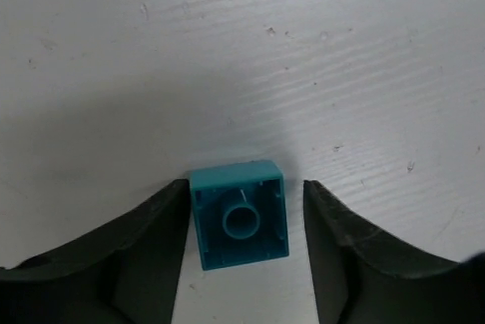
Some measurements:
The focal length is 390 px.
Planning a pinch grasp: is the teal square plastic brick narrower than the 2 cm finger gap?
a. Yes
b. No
b
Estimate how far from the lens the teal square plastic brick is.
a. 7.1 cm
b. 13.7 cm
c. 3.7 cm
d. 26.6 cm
b
